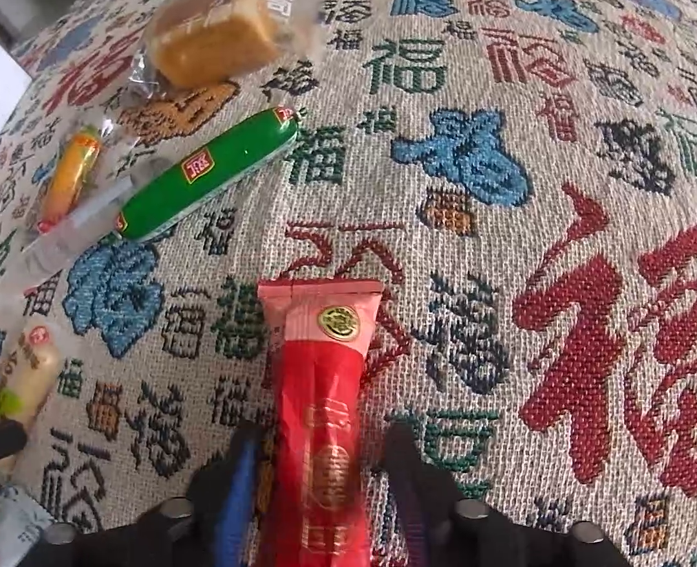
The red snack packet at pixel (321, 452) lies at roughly 0.099 m from the camera.
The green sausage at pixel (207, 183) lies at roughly 0.163 m from the camera.
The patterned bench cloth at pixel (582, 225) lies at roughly 0.145 m from the camera.
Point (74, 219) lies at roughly 0.168 m from the camera.
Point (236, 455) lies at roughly 0.093 m from the camera.
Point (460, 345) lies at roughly 0.134 m from the camera.
